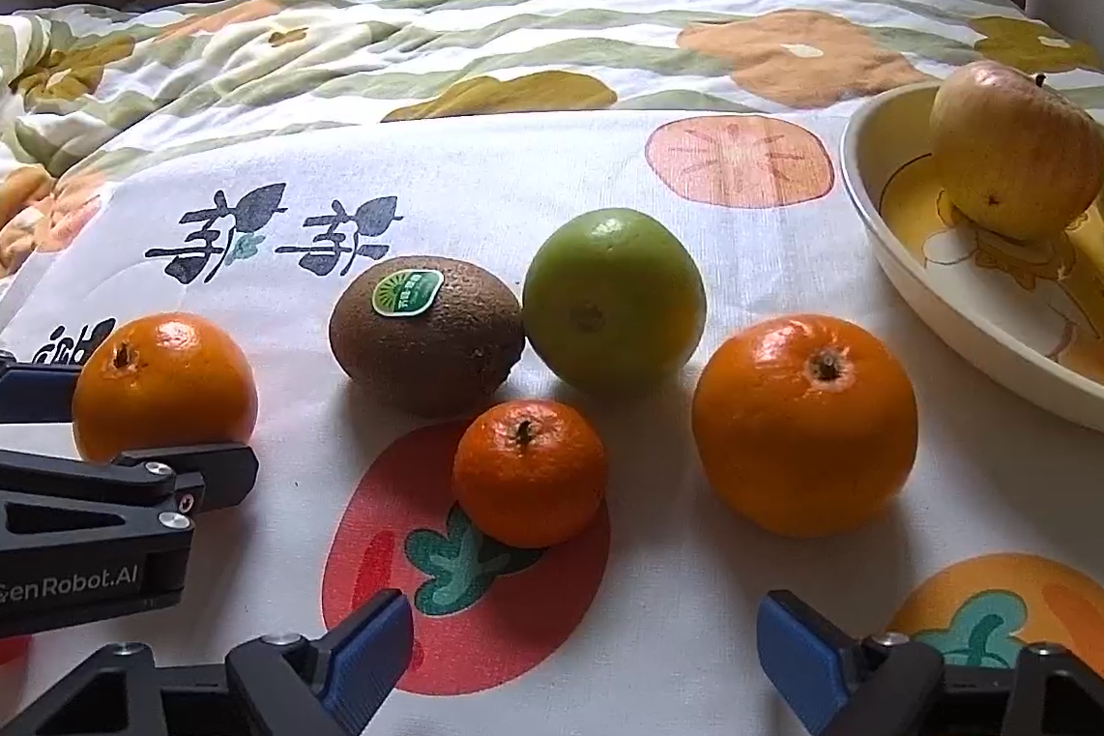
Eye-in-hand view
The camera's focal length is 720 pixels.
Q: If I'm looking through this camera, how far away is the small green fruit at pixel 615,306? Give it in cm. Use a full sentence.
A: The small green fruit at pixel 615,306 lies at roughly 18.7 cm from the camera.
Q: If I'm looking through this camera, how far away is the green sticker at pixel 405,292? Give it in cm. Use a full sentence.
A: The green sticker at pixel 405,292 lies at roughly 19.8 cm from the camera.
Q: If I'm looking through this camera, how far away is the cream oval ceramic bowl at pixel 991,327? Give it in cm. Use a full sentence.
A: The cream oval ceramic bowl at pixel 991,327 lies at roughly 17.6 cm from the camera.
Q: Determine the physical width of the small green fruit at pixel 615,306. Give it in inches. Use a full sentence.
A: Measured across, the small green fruit at pixel 615,306 comes to 2.0 in.
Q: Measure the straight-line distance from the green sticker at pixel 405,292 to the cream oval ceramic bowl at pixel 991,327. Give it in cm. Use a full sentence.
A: The estimated distance from the cream oval ceramic bowl at pixel 991,327 to the green sticker at pixel 405,292 is 16.6 cm.
